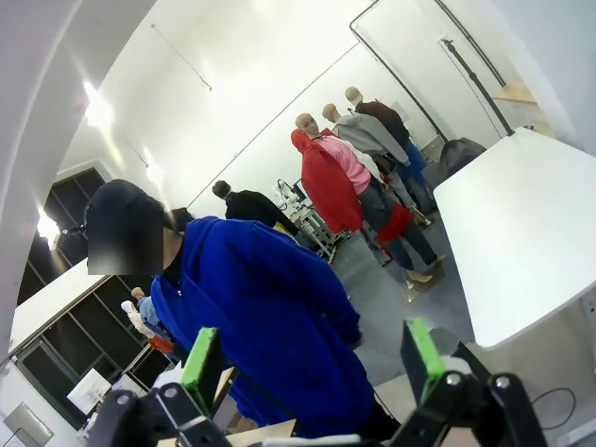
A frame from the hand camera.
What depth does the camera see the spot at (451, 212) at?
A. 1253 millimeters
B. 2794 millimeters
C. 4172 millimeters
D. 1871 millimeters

A. 1253 millimeters

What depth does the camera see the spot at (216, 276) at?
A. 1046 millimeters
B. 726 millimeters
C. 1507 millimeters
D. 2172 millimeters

B. 726 millimeters

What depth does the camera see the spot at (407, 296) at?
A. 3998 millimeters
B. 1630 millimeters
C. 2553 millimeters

C. 2553 millimeters

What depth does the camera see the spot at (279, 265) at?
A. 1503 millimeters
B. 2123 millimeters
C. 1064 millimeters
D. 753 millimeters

D. 753 millimeters

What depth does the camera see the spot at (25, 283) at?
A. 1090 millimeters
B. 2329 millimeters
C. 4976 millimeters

C. 4976 millimeters

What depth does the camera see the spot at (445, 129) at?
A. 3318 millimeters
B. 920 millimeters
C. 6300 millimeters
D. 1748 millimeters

A. 3318 millimeters

